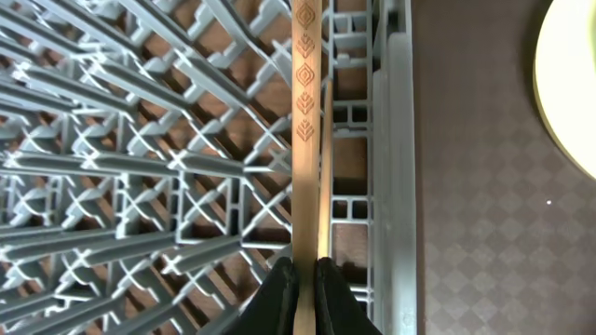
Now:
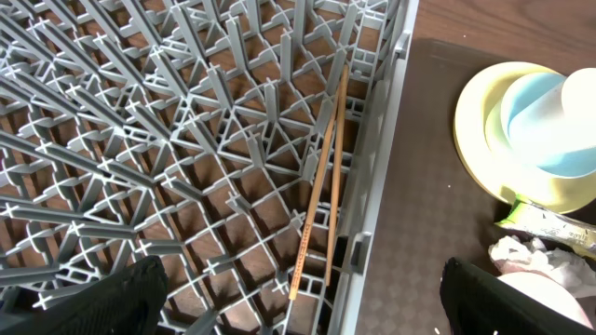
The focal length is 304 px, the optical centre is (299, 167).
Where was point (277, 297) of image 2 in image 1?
out of view
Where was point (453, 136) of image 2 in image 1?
[539, 112]
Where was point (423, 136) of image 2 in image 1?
[481, 127]
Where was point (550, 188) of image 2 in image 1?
out of view
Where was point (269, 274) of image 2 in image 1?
out of view
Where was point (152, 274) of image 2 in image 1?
on the gripper
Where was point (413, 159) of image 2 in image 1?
[471, 172]
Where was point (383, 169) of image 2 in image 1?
[409, 287]
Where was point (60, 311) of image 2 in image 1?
on the gripper
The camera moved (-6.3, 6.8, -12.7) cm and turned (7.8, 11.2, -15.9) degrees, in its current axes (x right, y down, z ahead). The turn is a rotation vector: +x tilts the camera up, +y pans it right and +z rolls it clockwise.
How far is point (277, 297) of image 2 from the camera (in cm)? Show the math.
Same point in image 1: out of view, so can't triangulate
Depth by eye ≈ 30.7 cm
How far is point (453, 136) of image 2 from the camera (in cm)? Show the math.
Same point in image 1: (539, 112)
Lens distortion: small
Corrected for the turn = (539, 112) rotated by (-7.8, -11.2, 15.9) degrees = (454, 209)
Disparity in y = 209 - 136 = 73 px
Pixels from centre = 209 - 167 = 42 px
Depth = (focal length · move down - pixels from centre · move ahead) / disparity = (304 · 6.8 - 42 · (-12.7)) / 73 = (2067.2 - (-533.4)) / 73 = 2600.6 / 73 = 35.6 cm
